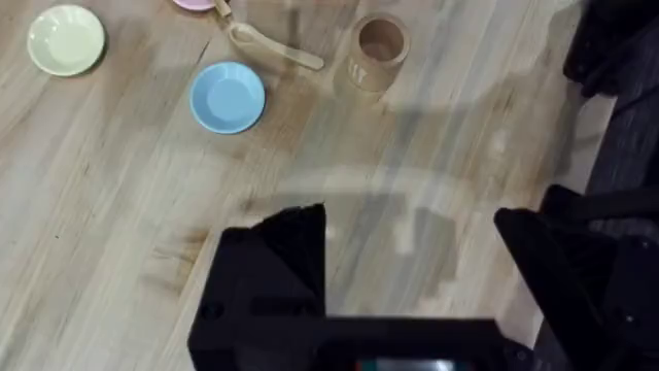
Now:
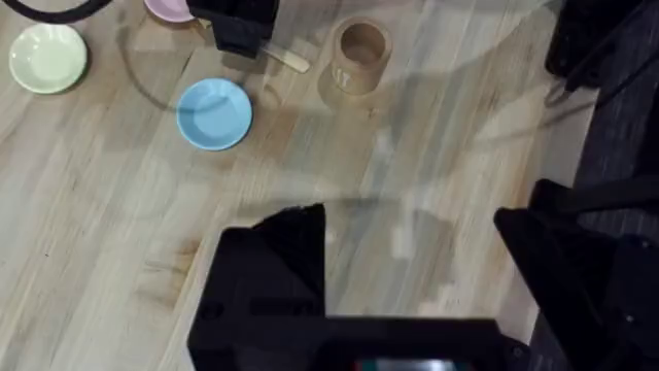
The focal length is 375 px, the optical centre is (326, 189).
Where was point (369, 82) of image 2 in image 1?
[384, 80]
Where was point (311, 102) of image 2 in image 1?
[325, 97]
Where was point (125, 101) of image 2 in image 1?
[140, 87]
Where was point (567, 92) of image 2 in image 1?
[584, 98]
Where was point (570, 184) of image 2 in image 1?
[583, 192]
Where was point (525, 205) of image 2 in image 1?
[535, 210]
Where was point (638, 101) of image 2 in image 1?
[651, 111]
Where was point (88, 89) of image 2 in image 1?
[103, 73]
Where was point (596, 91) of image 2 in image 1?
[614, 98]
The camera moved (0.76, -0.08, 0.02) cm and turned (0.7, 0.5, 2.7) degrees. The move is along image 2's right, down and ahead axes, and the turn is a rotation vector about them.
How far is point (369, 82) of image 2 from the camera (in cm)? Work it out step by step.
Same point in image 1: (384, 80)
Lens distortion: small
Without the rotation = (384, 80) rotated by (-0.7, -0.5, -2.7) degrees = (375, 83)
Disparity in x = 375 - 369 = 6 px, too small to triangulate
Depth by eye ≈ 39.1 cm
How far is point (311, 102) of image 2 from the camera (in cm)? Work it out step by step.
Same point in image 1: (325, 97)
Lens distortion: small
Without the rotation = (325, 97) rotated by (-0.7, -0.5, -2.7) degrees = (318, 102)
Disparity in x = 318 - 311 = 7 px, too small to triangulate
Depth by eye ≈ 41.5 cm
